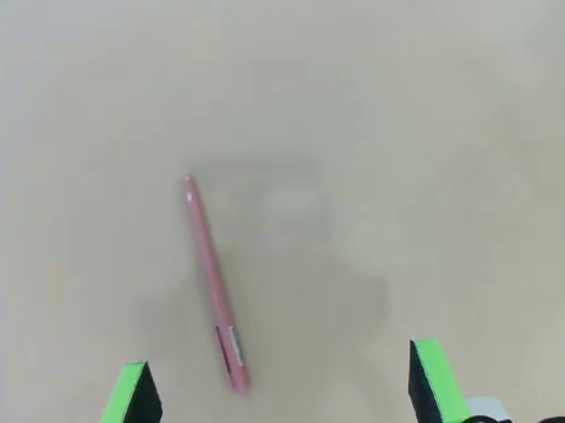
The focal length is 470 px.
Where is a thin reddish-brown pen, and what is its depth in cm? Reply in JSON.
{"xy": [215, 287], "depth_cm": 29.2}
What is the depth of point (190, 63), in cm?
29.3
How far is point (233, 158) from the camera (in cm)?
29.4
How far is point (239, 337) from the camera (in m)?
0.297
